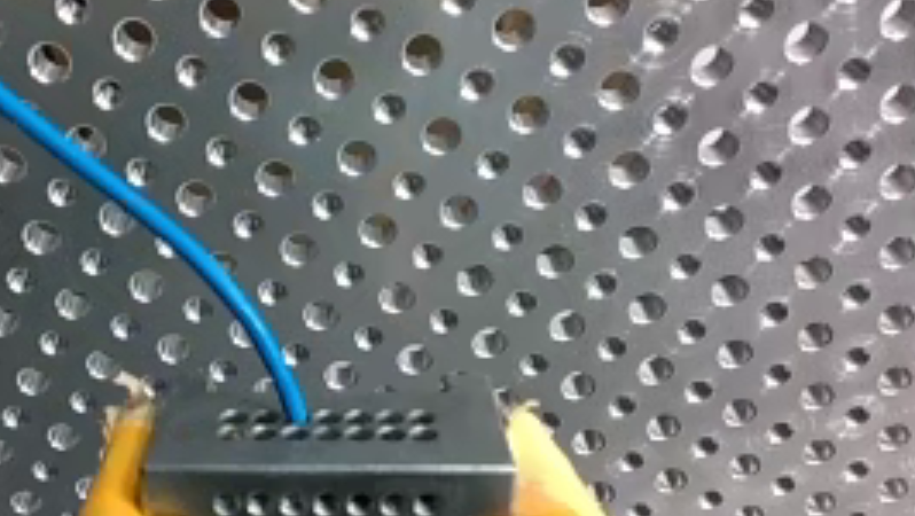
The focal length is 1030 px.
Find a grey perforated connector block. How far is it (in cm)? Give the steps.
Pixel: (373, 479)
Edge pixels: (144, 480), (509, 461)
Span in the image = √((509 − 144)² + (480 − 461)²) = 365 px
Actual span ≈ 4.0 cm
Depth = focal length × actual span ÷ span in the image = 1030 × 4.0 ÷ 365 = 11.3 cm
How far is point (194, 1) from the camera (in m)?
0.22
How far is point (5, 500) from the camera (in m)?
0.30
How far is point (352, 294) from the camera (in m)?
0.26
